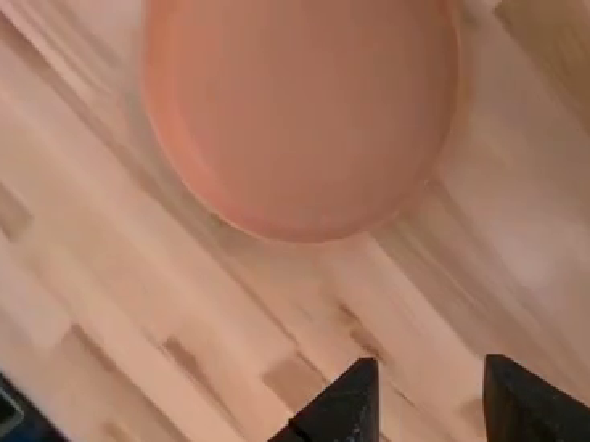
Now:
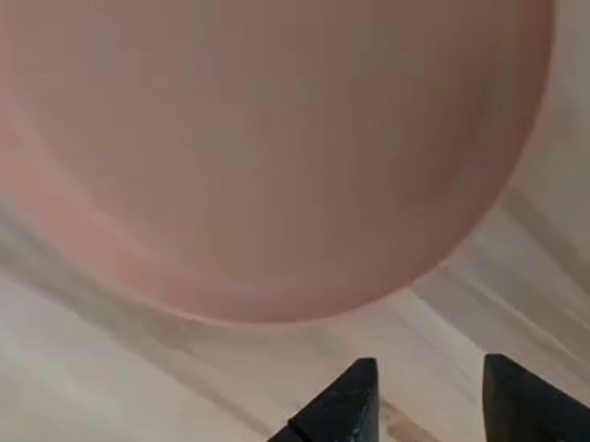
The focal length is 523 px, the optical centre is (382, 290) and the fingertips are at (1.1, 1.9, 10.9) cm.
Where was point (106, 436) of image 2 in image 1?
[178, 306]
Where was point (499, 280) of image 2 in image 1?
[426, 238]
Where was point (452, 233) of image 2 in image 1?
[397, 201]
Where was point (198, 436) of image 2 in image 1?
[233, 316]
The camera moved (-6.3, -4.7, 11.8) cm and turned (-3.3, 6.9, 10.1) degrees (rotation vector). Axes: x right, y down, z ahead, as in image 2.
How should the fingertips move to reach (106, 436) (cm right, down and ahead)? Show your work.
Same point in image 1: (178, 306)
Lens distortion: small
Corrected for the turn = (178, 306) rotated by (3.3, -6.9, -10.1) degrees = (106, 319)
Shift in y = 319 - 436 = -117 px
Pixels from centre = 319 - 290 = 29 px
Depth = (focal length * move down - pixels from centre * move ahead) / shift = (523 * (-4.7) - 29 * 11.8) / (-117) = (-2458.1 - 342.2) / (-117) = -2800.3 / (-117) = 23.9 cm
Right of the camera = (x - centre x) * depth / focal length = (106 - 382) * 23.9 / 523 = -12.6 cm
Down from the camera = (y - centre y) * depth / focal length = (436 - 290) * 23.9 / 523 = 6.7 cm
From the fingertips = (right, down, depth) - fingertips = (-12.6, 6.7, 23.9) - (1.1, 1.9, 10.9) = (-13.7, 4.8, 13.0) cm
Between the fingers? no
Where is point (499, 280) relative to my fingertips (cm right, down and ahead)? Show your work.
Same point in image 1: (426, 238)
Lens distortion: small
Corrected for the turn = (426, 238) rotated by (3.3, -6.9, -10.1) degrees = (351, 206)
Shift in x = 351 - 499 = -148 px
Pixels from centre = 351 - 382 = -31 px
Depth = (focal length * move right - pixels from centre * move ahead) / shift = (523 * (-6.3) - (-31) * 11.8) / (-148) = (-3294.9 - (-365.8)) / (-148) = -2929.1 / (-148) = 19.8 cm
Right of the camera = (x - centre x) * depth / focal length = (499 - 382) * 19.8 / 523 = 4.4 cm
Down from the camera = (y - centre y) * depth / focal length = (280 - 290) * 19.8 / 523 = -0.4 cm
From the fingertips = (right, down, depth) - fingertips = (4.4, -0.4, 19.8) - (1.1, 1.9, 10.9) = (3.3, -2.3, 8.9) cm
Between the fingers? no
